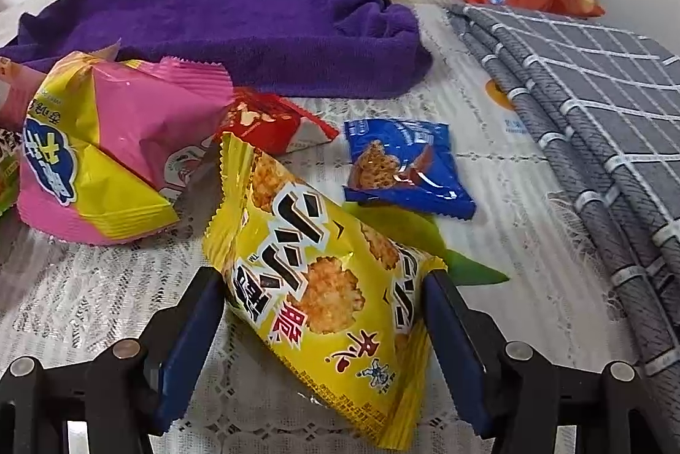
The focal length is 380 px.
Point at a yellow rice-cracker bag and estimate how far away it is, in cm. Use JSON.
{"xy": [323, 287], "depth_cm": 9.2}
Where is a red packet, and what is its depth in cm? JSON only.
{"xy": [266, 121], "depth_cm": 15.8}
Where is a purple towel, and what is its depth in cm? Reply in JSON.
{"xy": [307, 24], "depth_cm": 27.6}
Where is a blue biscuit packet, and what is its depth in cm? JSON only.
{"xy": [402, 160], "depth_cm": 15.7}
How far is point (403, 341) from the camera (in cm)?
9.4
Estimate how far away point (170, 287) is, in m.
0.131
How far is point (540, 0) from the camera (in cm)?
30.8
